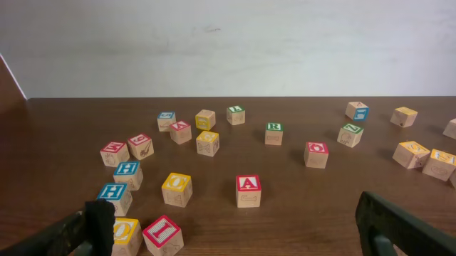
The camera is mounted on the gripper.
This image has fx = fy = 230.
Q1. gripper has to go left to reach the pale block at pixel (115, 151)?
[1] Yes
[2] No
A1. 1

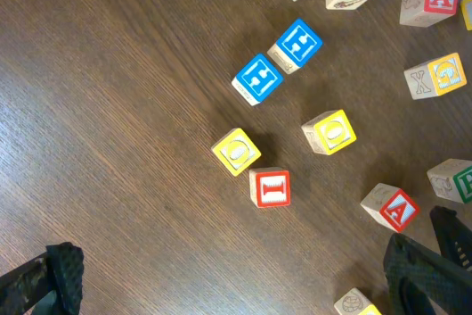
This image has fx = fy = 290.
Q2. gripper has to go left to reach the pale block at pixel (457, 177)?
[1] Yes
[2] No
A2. 2

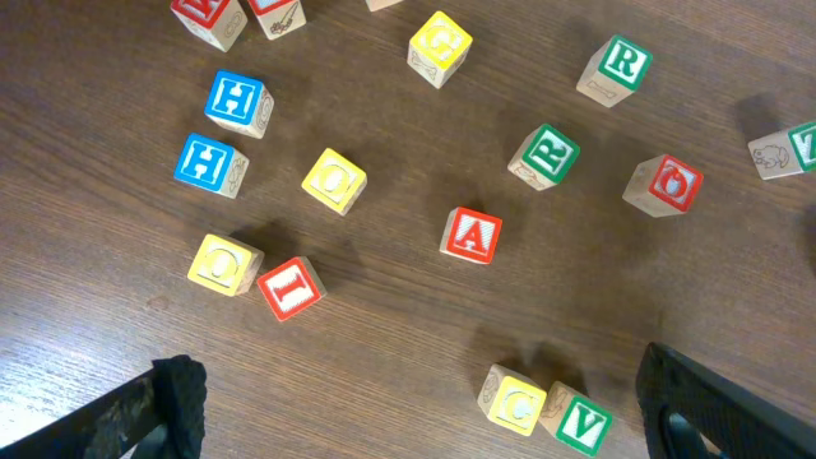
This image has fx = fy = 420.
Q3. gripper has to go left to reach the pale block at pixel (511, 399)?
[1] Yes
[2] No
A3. 2

